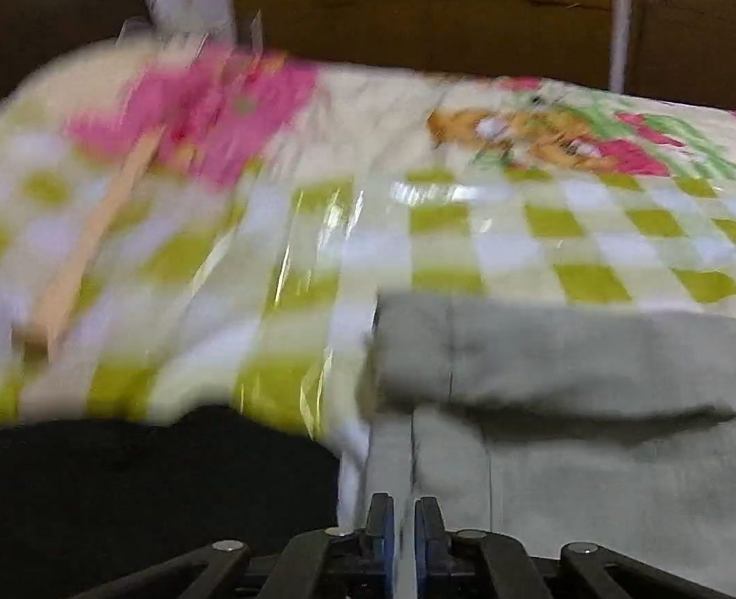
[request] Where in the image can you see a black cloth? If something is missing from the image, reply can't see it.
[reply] [138, 502]
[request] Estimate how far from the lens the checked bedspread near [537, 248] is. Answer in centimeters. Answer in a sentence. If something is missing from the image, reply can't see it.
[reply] The checked bedspread near [537, 248] appears at a camera distance of 42.0 centimeters.
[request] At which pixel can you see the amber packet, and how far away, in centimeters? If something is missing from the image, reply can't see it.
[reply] can't see it
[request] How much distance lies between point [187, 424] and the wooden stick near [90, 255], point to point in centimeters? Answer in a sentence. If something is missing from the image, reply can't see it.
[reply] As the crow flies, point [187, 424] to the wooden stick near [90, 255] is 26.7 centimeters.
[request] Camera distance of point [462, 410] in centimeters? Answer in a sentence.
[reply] Measured from the camera, point [462, 410] is 25.2 centimeters away.
